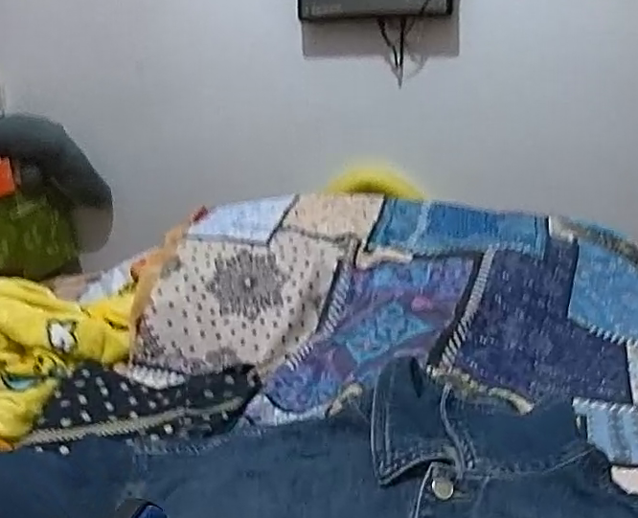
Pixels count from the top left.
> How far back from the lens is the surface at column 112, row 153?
1.76 meters
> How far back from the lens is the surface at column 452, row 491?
0.38 meters
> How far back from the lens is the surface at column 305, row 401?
0.59 meters
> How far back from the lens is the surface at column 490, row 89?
1.45 meters
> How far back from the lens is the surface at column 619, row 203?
1.46 meters
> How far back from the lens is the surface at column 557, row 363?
0.60 meters
